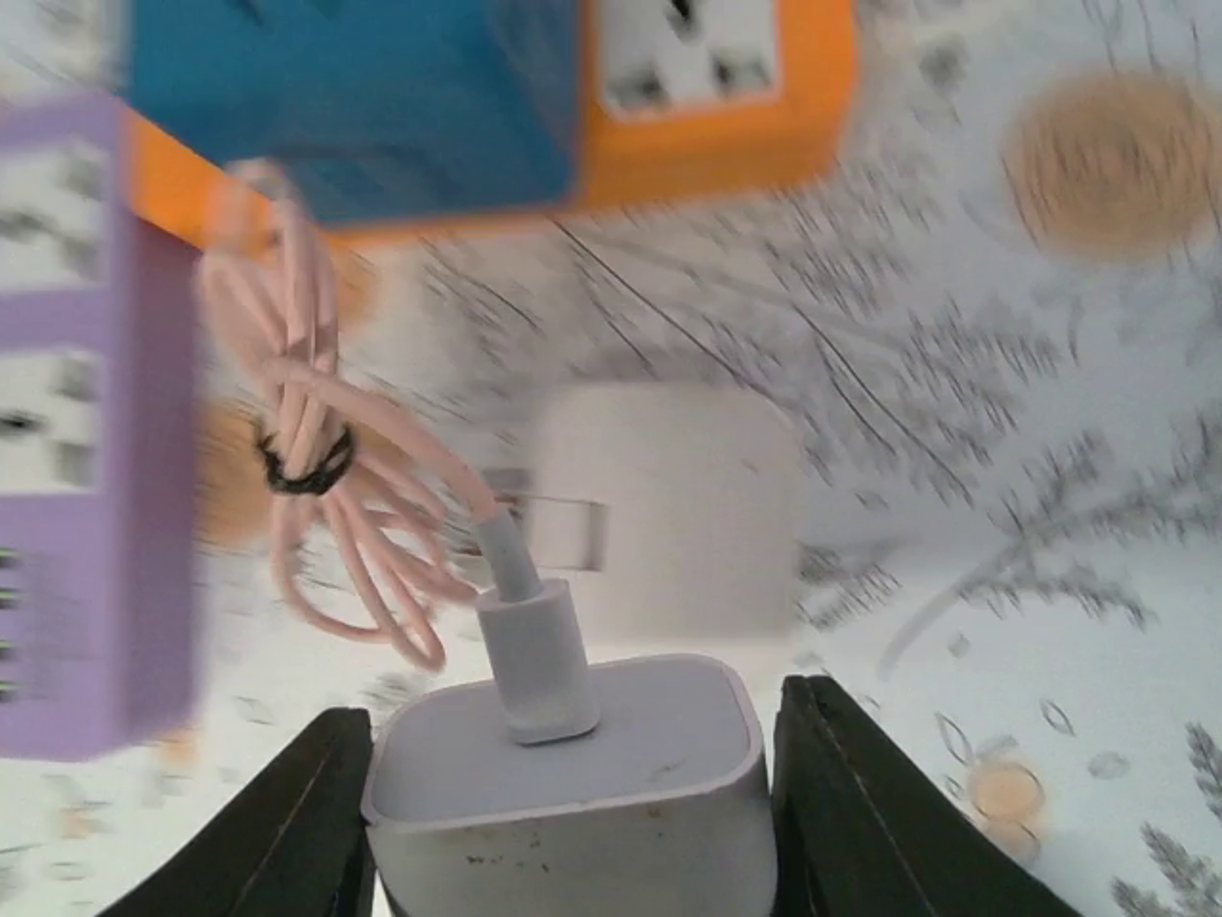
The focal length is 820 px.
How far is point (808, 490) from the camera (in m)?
0.177
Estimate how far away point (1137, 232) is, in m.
0.164
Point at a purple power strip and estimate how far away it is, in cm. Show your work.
Location: (77, 363)
Opposite edges: (72, 759), (76, 94)
Size in the image = √((76 - 72)² + (759 - 94)²) = 665 px
Real size ≈ 15.6 cm
Depth = focal length · real size / size in the image = 820 · 15.6 / 665 = 19.2 cm
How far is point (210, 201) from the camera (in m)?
0.186
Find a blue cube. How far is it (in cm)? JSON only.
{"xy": [403, 96], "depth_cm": 11.6}
